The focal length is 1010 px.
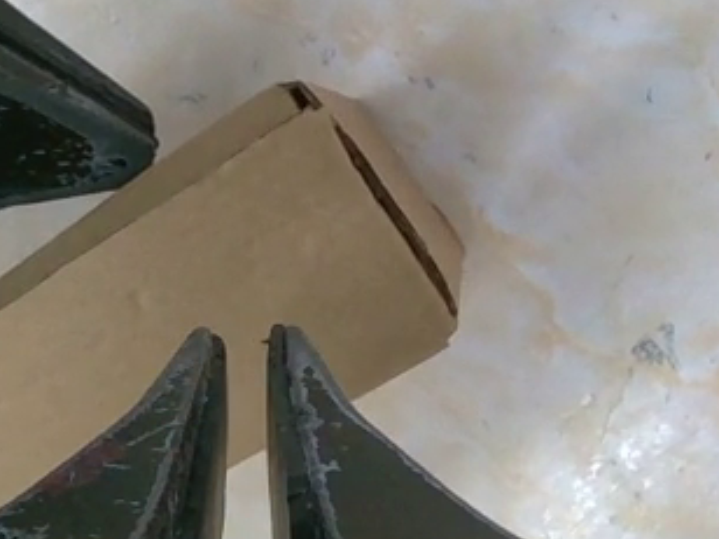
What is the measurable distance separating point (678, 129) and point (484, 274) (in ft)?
0.20

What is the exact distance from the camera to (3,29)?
162 millimetres

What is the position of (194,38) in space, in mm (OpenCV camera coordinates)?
(-46, -64, 274)

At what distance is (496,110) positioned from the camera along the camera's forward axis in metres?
0.27

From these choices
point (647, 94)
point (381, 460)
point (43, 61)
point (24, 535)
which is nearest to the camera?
point (24, 535)

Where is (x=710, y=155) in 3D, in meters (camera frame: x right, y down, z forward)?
(0.088, -0.029, 0.262)

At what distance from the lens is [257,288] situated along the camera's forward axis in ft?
0.57

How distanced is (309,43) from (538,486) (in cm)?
13.3

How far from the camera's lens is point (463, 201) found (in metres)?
0.27

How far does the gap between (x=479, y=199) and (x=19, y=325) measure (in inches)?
5.32

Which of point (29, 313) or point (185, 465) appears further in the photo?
point (29, 313)

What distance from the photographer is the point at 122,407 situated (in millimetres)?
180

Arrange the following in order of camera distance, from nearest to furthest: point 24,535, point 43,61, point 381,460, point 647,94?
point 24,535 < point 381,460 < point 43,61 < point 647,94

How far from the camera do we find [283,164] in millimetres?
168

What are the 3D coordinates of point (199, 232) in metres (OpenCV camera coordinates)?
(-0.028, -0.007, 0.171)

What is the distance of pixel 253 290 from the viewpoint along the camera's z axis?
17.5 cm

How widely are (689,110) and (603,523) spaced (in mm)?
110

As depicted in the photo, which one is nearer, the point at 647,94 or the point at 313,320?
the point at 313,320

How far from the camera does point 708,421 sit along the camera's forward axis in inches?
10.61

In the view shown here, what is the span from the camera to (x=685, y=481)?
27.2cm

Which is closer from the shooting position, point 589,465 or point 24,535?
point 24,535

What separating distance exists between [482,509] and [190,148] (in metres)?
0.14

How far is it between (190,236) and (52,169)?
33mm
